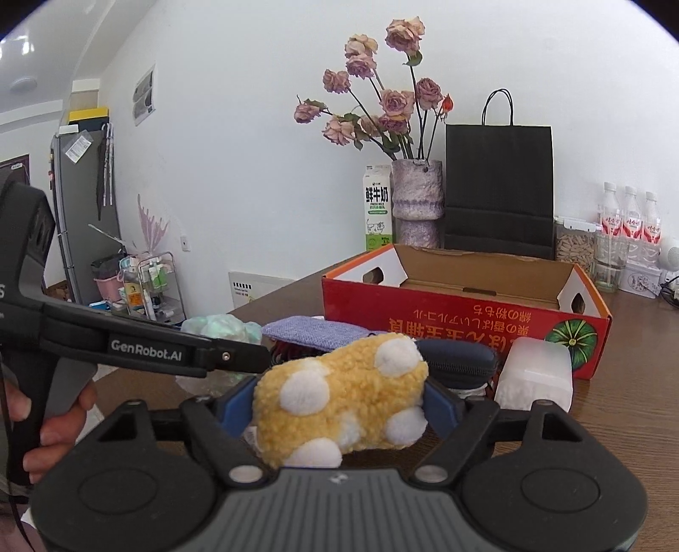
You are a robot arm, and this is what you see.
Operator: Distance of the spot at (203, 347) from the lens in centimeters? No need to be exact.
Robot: 14
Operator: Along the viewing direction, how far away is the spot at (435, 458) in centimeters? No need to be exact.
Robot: 6
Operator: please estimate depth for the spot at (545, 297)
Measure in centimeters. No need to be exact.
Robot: 44
